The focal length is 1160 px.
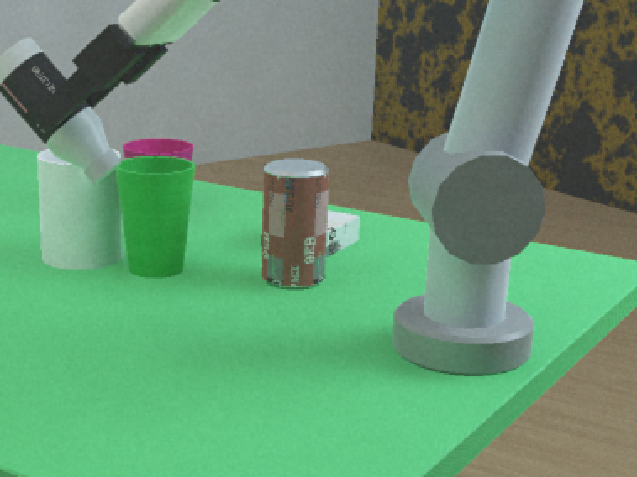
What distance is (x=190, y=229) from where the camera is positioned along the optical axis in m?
1.369

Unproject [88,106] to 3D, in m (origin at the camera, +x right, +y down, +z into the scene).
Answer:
(-0.185, -0.106, 0.929)

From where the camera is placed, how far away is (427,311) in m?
1.011

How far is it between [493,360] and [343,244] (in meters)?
0.369

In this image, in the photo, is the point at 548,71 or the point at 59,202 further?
the point at 59,202

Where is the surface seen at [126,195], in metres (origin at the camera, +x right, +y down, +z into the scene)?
(-0.194, -0.044, 1.167)

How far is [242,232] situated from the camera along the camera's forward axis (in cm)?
136.2

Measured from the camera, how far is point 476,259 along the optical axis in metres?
0.957

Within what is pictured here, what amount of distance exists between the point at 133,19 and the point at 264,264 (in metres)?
0.390

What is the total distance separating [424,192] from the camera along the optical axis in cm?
97.4

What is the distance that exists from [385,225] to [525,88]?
0.492 metres

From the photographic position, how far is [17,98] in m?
0.912

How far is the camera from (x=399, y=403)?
0.921 meters

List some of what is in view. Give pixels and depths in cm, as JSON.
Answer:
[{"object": "can", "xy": [294, 224], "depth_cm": 115.0}, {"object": "mug", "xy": [78, 215], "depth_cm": 119.3}, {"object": "bottle", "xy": [31, 89], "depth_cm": 90.8}, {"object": "cup", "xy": [155, 212], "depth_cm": 116.4}]

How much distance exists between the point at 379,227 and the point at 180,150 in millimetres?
268

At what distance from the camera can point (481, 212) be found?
37.23 inches
